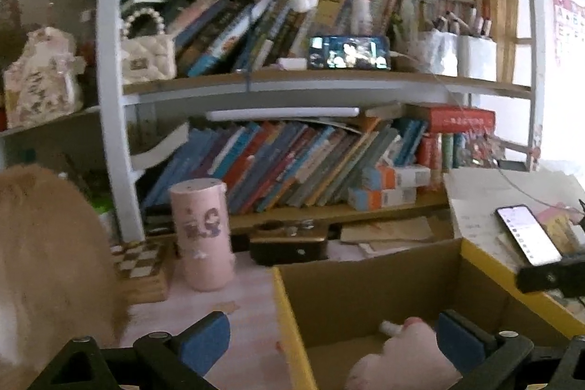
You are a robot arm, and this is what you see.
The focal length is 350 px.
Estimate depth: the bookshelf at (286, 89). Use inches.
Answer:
27.7 inches
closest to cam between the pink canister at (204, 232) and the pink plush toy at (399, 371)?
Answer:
the pink plush toy
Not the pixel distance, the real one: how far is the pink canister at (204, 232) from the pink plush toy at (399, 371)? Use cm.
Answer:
34.3 centimeters
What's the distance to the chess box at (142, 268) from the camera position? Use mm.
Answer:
498 millimeters
